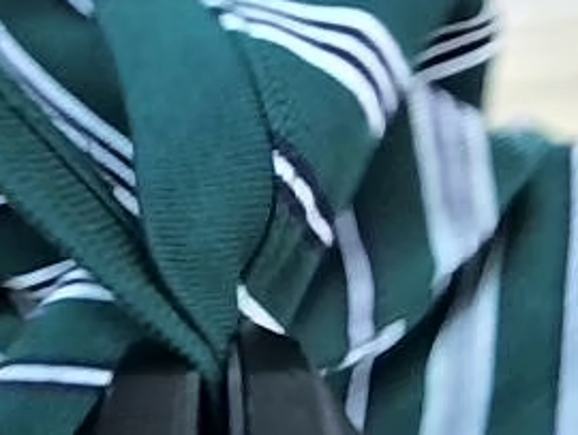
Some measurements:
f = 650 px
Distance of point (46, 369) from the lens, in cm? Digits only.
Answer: 9.6
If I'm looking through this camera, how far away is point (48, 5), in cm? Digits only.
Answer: 11.6
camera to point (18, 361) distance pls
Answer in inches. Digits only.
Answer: 4.0
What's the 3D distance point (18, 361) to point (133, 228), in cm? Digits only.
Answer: 3.2
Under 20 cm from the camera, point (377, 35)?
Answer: Yes.
